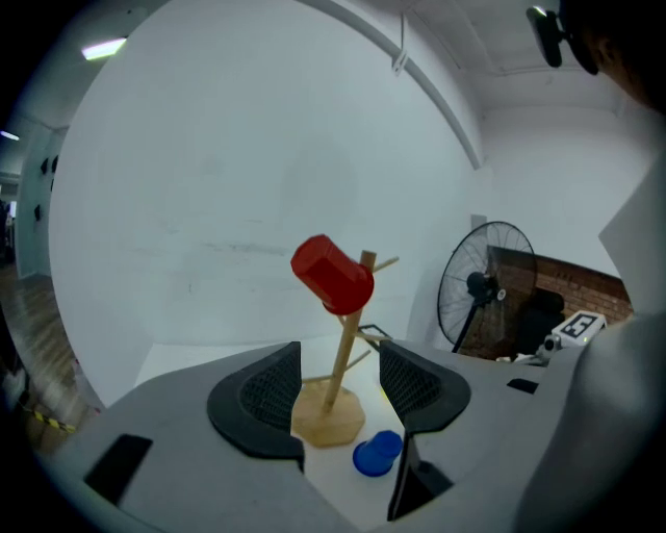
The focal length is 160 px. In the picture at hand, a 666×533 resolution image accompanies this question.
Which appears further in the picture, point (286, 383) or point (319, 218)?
point (319, 218)

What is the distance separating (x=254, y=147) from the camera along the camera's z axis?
1.014 feet

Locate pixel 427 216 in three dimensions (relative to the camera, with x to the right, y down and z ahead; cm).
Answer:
(47.7, -26.9, 74.2)

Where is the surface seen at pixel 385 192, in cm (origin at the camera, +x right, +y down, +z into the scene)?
(18.8, -28.9, 55.7)

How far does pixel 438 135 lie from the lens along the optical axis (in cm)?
68.9

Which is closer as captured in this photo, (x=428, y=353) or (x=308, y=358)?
(x=428, y=353)

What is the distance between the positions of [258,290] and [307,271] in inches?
12.82

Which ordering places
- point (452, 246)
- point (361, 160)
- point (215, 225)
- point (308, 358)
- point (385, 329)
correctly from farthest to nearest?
point (452, 246), point (385, 329), point (361, 160), point (308, 358), point (215, 225)

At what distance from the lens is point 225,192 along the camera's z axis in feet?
1.00

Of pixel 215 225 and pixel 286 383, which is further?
pixel 215 225

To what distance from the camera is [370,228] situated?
0.56 m

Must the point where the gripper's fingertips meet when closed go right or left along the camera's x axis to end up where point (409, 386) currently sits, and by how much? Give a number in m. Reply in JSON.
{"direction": "right", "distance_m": 0.026}

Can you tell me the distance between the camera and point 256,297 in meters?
0.40

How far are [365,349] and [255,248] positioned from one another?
1.581ft

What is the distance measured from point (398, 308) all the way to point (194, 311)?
0.83 meters

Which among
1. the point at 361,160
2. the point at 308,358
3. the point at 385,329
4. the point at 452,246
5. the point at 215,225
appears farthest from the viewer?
the point at 452,246

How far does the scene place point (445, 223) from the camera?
34.51 inches

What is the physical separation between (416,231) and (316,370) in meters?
0.72

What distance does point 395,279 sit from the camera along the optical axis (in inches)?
27.72

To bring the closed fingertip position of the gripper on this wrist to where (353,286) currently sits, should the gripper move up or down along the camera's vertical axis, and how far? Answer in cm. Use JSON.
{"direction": "up", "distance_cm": 3.3}

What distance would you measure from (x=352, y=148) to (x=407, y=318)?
87.8 centimetres

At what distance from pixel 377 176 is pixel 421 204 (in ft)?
1.08

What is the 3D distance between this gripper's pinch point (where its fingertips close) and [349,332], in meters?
0.12

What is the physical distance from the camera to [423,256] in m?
0.79

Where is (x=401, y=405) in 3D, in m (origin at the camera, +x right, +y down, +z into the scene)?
(0.034, 0.072, 0.063)

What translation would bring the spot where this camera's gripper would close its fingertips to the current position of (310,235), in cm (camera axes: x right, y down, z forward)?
(-8.3, -14.4, 33.6)

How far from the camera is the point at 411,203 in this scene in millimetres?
653
